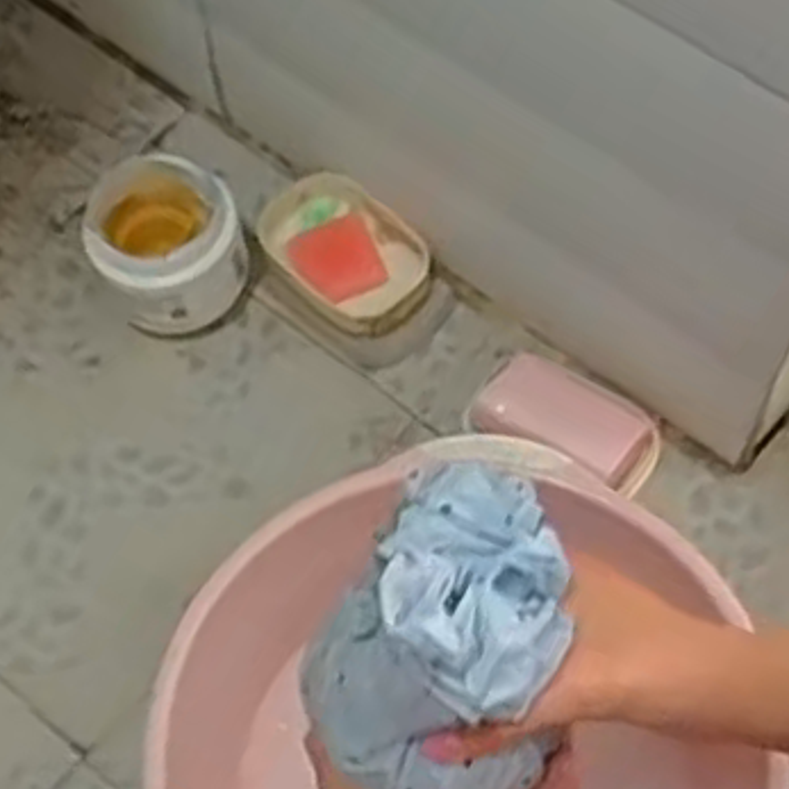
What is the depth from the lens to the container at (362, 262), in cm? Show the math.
Edges: (281, 190), (411, 313)
True size across the view: about 12.4 cm
Size in the image = sqrt((411 - 281)^2 + (313 - 190)^2) = 179 px
Focal length: about 1310 px
Distance = focal length * true size / size in the image = 1310 * 12.4 / 179 = 90.7 cm
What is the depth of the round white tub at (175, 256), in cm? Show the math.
Edges: (164, 153), (164, 338)
True size across the view: about 12.5 cm
Size in the image = 338 - 153 = 185 px
Distance = focal length * true size / size in the image = 1310 * 12.5 / 185 = 88.5 cm
